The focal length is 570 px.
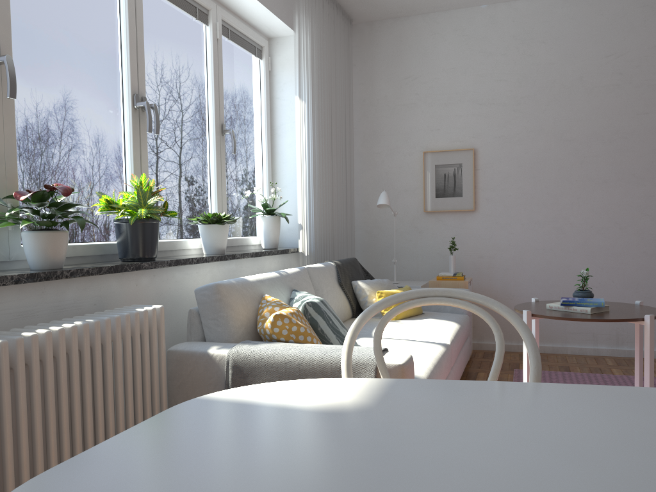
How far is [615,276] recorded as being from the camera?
14.8 ft

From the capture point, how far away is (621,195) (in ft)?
14.7

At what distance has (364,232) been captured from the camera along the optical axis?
518cm

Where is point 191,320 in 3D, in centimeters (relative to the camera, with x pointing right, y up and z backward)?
(-58, -27, -239)

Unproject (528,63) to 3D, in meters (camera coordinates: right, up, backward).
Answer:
(1.65, 1.58, -4.66)

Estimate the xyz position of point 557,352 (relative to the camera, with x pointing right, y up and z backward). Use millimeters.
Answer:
(1890, -791, -4676)

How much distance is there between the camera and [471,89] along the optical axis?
15.8ft

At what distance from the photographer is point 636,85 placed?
4.41 m

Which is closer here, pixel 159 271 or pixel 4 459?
pixel 4 459

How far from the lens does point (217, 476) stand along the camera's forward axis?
0.65 meters

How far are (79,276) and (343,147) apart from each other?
309cm

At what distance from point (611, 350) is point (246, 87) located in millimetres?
3467

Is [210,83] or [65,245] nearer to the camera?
[65,245]

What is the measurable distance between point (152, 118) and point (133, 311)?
1.25 m

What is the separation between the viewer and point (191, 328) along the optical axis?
2.40m

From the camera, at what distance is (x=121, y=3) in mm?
2641

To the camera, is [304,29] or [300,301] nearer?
[300,301]

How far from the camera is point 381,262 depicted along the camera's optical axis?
5.15 meters

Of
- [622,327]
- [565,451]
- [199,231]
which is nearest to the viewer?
[565,451]

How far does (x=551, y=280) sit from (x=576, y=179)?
84cm

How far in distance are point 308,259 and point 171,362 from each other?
184 centimetres

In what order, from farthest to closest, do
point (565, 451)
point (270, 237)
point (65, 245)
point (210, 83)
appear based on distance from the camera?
1. point (270, 237)
2. point (210, 83)
3. point (65, 245)
4. point (565, 451)

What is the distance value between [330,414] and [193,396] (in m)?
1.49
